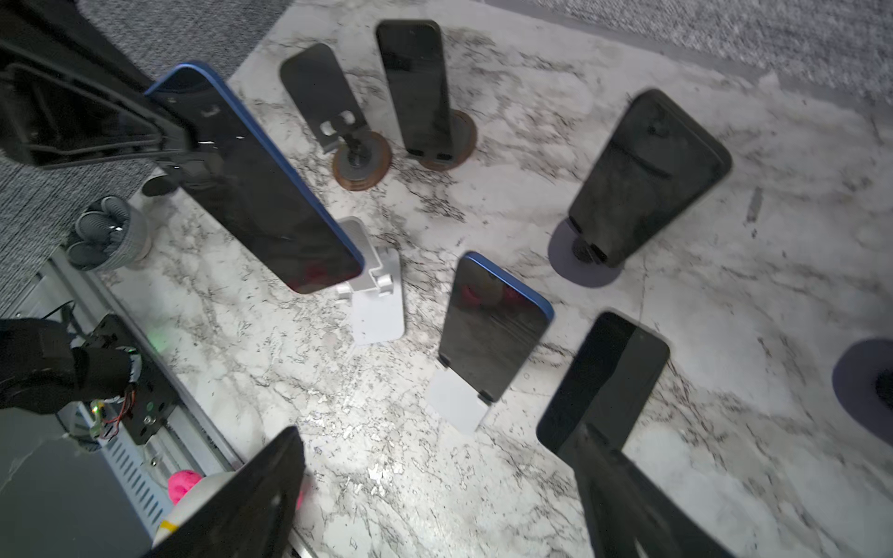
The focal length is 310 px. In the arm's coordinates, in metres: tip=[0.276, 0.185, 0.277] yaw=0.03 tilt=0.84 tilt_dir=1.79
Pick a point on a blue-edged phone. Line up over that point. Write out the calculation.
Blue-edged phone: at (500, 316)
Going straight down, the gripper lands at: (478, 404)
Error right in the image ≈ 0.027 m
Error up in the image ≈ 0.058 m
Image right, in the arm's axes = (cos(yaw), sin(yaw)) = (cos(0.03), sin(0.03)) = (1.000, 0.030)
Image up, in the arm's axes = (-sin(yaw), cos(yaw)) = (-0.030, 1.000)
Move = error right × image right + error up × image up = 0.027 × (1.000, 0.030) + 0.058 × (-0.030, 1.000) = (0.025, 0.059) m
Target = tip + move = (0.276, 0.185) + (0.025, 0.059) = (0.301, 0.244) m
Distance to move = √(0.025² + 0.059²) = 0.064 m
Lined up already (within 0.02 m)? 0.064 ≥ 0.02, so no
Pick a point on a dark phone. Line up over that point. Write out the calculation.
Dark phone: at (662, 161)
Going straight down, the gripper lands at: (478, 404)
Error right in the image ≈ 0.135 m
Error up in the image ≈ 0.144 m
Image right, in the arm's axes = (cos(yaw), sin(yaw)) = (cos(0.03), sin(0.03)) = (1.000, 0.030)
Image up, in the arm's axes = (-sin(yaw), cos(yaw)) = (-0.030, 1.000)
Move = error right × image right + error up × image up = 0.135 × (1.000, 0.030) + 0.144 × (-0.030, 1.000) = (0.131, 0.148) m
Target = tip + move = (0.276, 0.185) + (0.131, 0.148) = (0.407, 0.333) m
Distance to move = √(0.131² + 0.148²) = 0.198 m
Lined up already (within 0.02 m)? 0.198 ≥ 0.02, so no
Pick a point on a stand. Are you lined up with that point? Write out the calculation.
Stand: at (373, 297)
Going straight down, the gripper lands at: (478, 404)
Error right in the image ≈ -0.126 m
Error up in the image ≈ 0.117 m
Image right, in the arm's axes = (cos(yaw), sin(yaw)) = (cos(0.03), sin(0.03)) = (1.000, 0.030)
Image up, in the arm's axes = (-sin(yaw), cos(yaw)) = (-0.030, 1.000)
Move = error right × image right + error up × image up = -0.126 × (1.000, 0.030) + 0.117 × (-0.030, 1.000) = (-0.130, 0.113) m
Target = tip + move = (0.276, 0.185) + (-0.130, 0.113) = (0.146, 0.298) m
Distance to move = √((-0.130)² + 0.113²) = 0.172 m
Lined up (within 0.02 m)? 0.172 ≥ 0.02, so no
